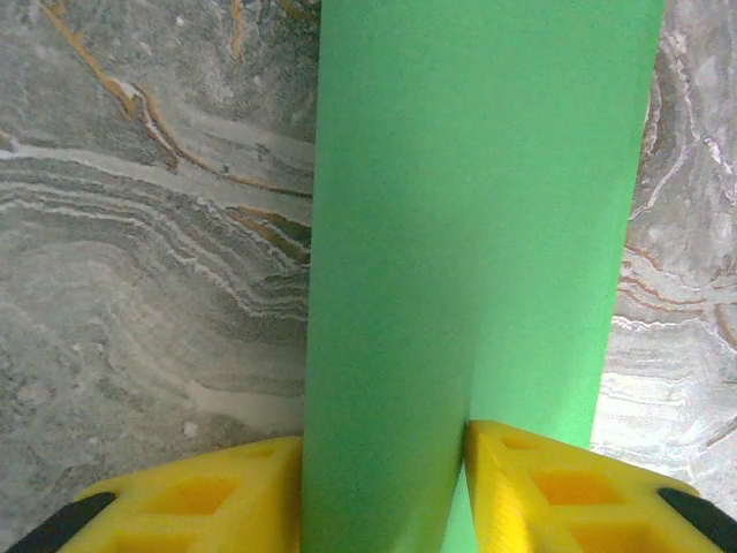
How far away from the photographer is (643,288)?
0.408 ft

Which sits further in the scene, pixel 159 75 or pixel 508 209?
pixel 508 209

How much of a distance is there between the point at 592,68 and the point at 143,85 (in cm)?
8.9

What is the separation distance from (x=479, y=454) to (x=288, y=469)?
0.034m

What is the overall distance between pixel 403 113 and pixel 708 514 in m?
0.070

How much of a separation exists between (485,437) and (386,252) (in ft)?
0.124

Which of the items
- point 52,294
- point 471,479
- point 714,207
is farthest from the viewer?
point 714,207

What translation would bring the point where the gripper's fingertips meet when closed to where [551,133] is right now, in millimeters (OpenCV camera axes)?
(35, -65, 0)

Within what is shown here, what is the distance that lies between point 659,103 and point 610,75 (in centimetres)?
2.3

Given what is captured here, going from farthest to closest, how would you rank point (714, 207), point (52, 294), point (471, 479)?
point (714, 207) > point (471, 479) > point (52, 294)

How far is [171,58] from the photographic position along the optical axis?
0.068 metres

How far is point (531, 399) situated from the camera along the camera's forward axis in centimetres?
10.4

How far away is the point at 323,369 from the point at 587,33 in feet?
0.291

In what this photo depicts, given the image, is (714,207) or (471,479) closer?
(471,479)

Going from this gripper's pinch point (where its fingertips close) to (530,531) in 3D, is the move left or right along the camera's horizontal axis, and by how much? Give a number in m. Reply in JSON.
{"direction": "right", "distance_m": 0.018}

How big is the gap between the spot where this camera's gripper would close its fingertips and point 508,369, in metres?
0.032

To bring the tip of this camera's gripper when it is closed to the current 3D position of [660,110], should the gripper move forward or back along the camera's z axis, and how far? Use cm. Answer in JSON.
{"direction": "forward", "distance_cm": 2.1}

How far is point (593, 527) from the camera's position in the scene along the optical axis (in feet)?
0.188

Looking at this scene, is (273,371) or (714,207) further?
(714,207)

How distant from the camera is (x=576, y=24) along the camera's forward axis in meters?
0.094

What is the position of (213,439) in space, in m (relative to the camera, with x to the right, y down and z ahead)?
(-0.029, 0.030, 0.082)

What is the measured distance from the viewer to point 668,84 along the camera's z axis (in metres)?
0.114

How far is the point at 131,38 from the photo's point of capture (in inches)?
2.59

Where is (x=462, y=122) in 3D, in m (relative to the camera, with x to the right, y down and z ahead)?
(0.016, -0.027, 0.080)

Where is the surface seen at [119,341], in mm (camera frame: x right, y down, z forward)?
(-41, 10, 72)

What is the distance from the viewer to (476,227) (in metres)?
0.085

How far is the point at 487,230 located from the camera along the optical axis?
0.086 meters
